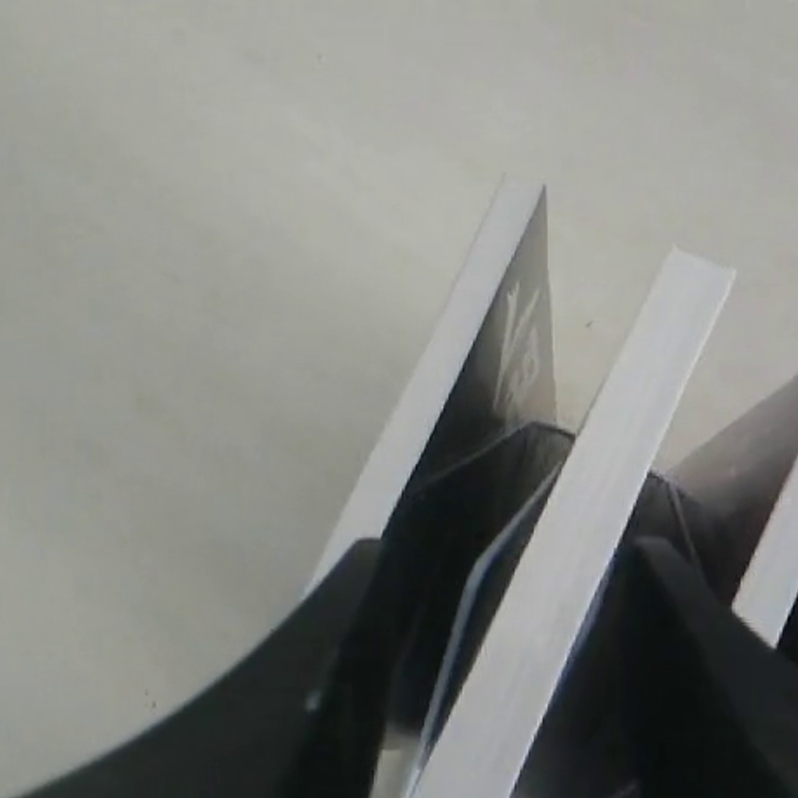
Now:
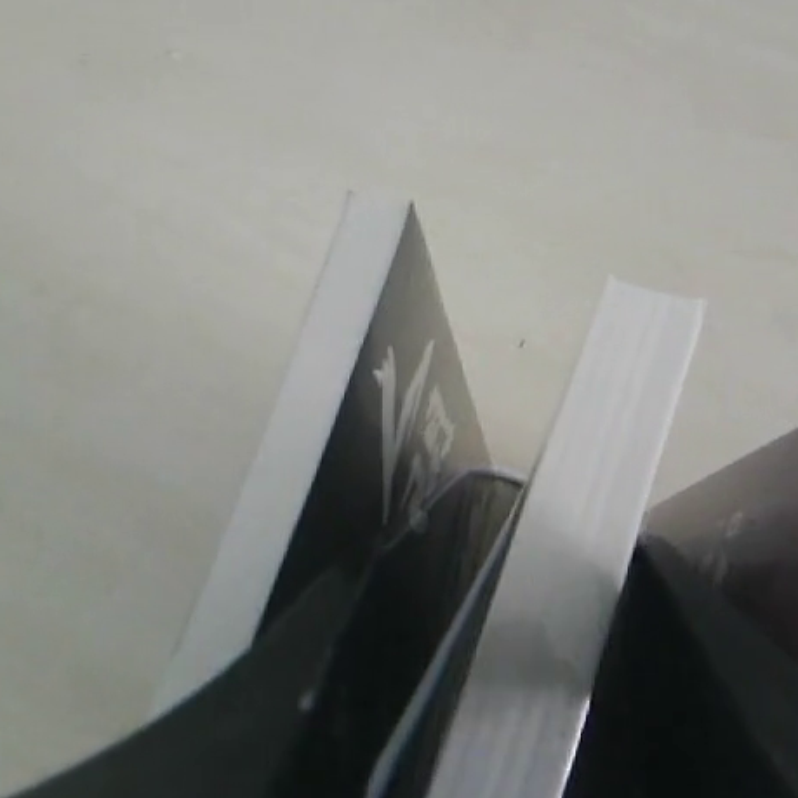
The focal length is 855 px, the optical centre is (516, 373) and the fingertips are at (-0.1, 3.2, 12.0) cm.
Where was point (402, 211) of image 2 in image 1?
[538, 189]
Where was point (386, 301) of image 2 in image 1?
[520, 251]
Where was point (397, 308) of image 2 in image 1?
[525, 257]
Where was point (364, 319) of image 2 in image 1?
[506, 257]
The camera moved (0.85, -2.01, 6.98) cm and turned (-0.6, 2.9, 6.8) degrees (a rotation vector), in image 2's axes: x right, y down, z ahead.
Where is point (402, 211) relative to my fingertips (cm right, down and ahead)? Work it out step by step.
Same point in image 1: (538, 189)
Lens distortion: small
Corrected for the turn = (538, 189) rotated by (0.6, -2.9, -6.8) degrees = (472, 181)
Disparity in x = 472 − 402 = 70 px
Pixels from centre = 472 − 516 = -44 px
Depth = (focal length × move right − pixels from centre × move ahead) / disparity = (855 × 0.85 − (-44) × 6.98) / 70 = (726.75 − (-307.12)) / 70 = 1033.87 / 70 = 14.8 cm
Right of the camera = (x − centre x) × depth / focal length = (402 − 516) × 14.8 / 855 = -2.0 cm
Down from the camera = (y − centre y) × depth / focal length = (211 − 373) × 14.8 / 855 = -2.8 cm
From the fingertips = (right, down, depth) − fingertips = (-2.0, -2.8, 14.8) − (-0.1, 3.2, 12.0) = (-1.9, -6.0, 2.8) cm
Between the fingers? no
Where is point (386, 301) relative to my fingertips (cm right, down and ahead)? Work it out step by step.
Same point in image 1: (520, 251)
Lens distortion: small
Corrected for the turn = (520, 251) rotated by (0.6, -2.9, -6.8) degrees = (462, 245)
Disparity in x = 462 − 386 = 76 px
Pixels from centre = 462 − 516 = -54 px
Depth = (focal length × move right − pixels from centre × move ahead) / disparity = (855 × 0.85 − (-54) × 6.98) / 76 = (726.75 − (-376.92)) / 76 = 1103.67 / 76 = 14.5 cm
Right of the camera = (x − centre x) × depth / focal length = (386 − 516) × 14.5 / 855 = -2.2 cm
Down from the camera = (y − centre y) × depth / focal length = (301 − 373) × 14.5 / 855 = -1.2 cm
From the fingertips = (right, down, depth) − fingertips = (-2.2, -1.2, 14.5) − (-0.1, 3.2, 12.0) = (-2.1, -4.4, 2.5) cm
Between the fingers? no
